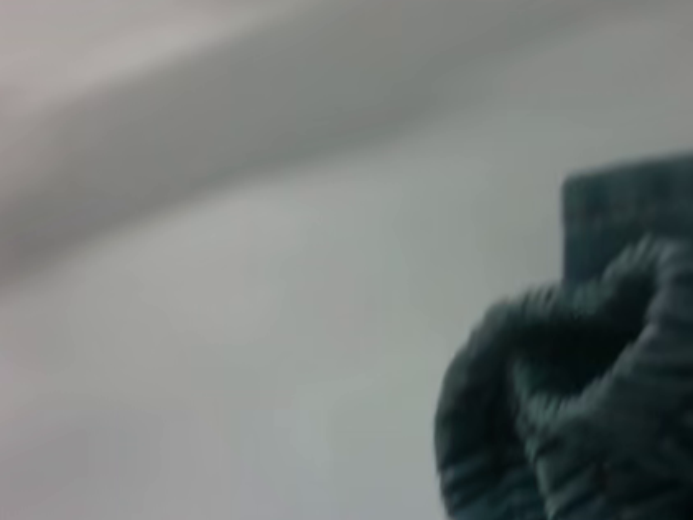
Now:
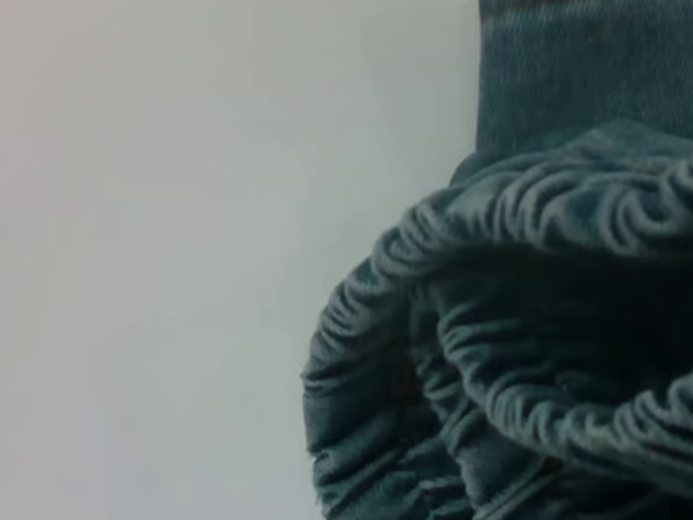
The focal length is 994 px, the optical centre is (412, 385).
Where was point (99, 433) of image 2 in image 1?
[323, 472]
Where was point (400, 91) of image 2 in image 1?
[525, 246]
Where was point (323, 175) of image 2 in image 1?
[471, 304]
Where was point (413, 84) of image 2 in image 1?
[534, 241]
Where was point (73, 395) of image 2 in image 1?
[308, 448]
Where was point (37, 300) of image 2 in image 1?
[290, 389]
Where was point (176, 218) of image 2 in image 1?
[376, 335]
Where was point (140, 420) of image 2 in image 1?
[348, 464]
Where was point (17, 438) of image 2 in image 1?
[275, 475]
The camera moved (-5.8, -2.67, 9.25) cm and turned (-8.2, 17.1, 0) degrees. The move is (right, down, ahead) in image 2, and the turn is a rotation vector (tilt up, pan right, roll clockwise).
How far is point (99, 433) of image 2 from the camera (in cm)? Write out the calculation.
Match in image 1: (323, 472)
Lens distortion: small
Corrected for the turn = (323, 472) rotated by (8.2, -17.1, 0) degrees = (6, 330)
Parallax in y = 330 - 433 = -103 px
Pixels from centre = 330 - 385 = -55 px
Depth = (focal length * move down - pixels from centre * move ahead) / parallax = (994 * (-2.67) - (-55) * 9.25) / (-103) = (-2653.98 - (-508.75)) / (-103) = -2145.23 / (-103) = 20.8 cm
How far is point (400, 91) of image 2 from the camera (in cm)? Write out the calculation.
Match in image 1: (525, 246)
Lens distortion: small
Corrected for the turn = (525, 246) rotated by (8.2, -17.1, 0) degrees = (224, 94)
Parallax in x = 224 - 400 = -176 px
Pixels from centre = 224 - 412 = -188 px
Depth = (focal length * move right - pixels from centre * move ahead) / parallax = (994 * (-5.8) - (-188) * 9.25) / (-176) = (-5765.2 - (-1739)) / (-176) = -4026.2 / (-176) = 22.9 cm
